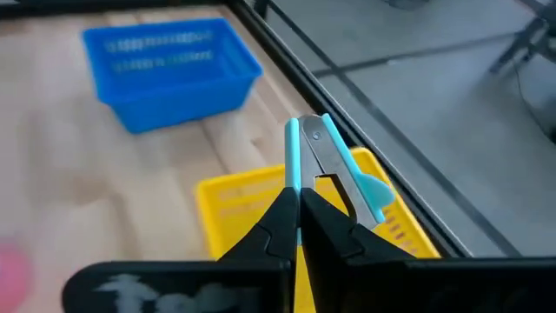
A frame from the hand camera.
Prompt: The stapler remover located at column 334, row 169 from the yellow basket located at column 239, row 202, distance?
Options: 24.7 cm | 6.3 cm | 48.8 cm | 12.5 cm
Response: 12.5 cm

Prompt: The spot at pixel column 348, row 86 is how far from the spot at pixel column 345, row 174?
Options: 190.8 cm | 301.2 cm | 475.7 cm
Response: 190.8 cm

Prompt: Quick one: depth of the yellow basket located at column 239, row 202?
Options: 6.1 cm | 23.1 cm | 11.9 cm | 3.2 cm
Response: 23.1 cm

Prompt: Range to the spot at pixel column 300, row 43?
Options: 374.8 cm | 210.8 cm
Response: 210.8 cm

